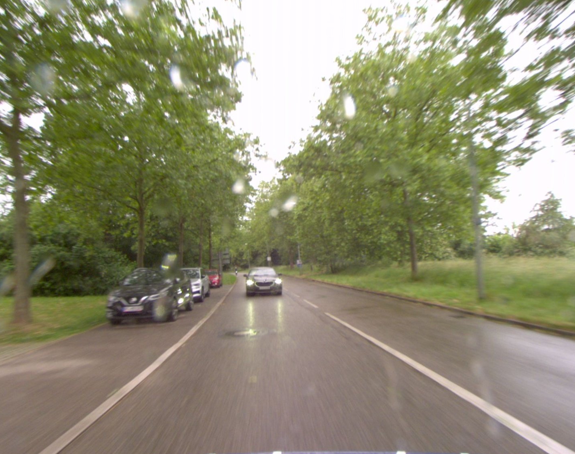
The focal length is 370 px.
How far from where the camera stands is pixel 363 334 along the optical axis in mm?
8279

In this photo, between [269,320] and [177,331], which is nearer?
[177,331]

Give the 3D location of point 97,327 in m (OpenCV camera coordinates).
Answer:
(-5.52, 2.93, 10.20)

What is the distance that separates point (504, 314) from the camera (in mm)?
9260

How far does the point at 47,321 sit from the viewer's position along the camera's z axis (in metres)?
11.8

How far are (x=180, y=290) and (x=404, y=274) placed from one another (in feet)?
49.1

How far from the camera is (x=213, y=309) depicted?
1383 centimetres

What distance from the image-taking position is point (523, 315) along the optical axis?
865 cm

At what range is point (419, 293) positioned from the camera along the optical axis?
562 inches

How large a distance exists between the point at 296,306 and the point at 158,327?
5.77 meters

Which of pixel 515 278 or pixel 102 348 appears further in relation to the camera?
pixel 515 278

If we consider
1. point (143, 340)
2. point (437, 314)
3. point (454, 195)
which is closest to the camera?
point (143, 340)

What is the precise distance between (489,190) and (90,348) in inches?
776

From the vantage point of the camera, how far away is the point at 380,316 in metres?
10.8

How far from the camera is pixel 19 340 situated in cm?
822

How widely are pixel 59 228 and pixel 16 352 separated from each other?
1631cm

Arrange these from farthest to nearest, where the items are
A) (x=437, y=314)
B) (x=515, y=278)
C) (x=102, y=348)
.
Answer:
(x=515, y=278) → (x=437, y=314) → (x=102, y=348)

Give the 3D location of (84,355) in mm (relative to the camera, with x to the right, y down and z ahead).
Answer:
(-3960, 2511, 6802)

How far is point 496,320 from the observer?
876cm

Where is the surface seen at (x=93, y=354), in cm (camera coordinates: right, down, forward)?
(-378, 249, 679)

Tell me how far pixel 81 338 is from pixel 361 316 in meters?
7.69

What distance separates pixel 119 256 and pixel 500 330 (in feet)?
82.5

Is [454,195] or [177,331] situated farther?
[454,195]
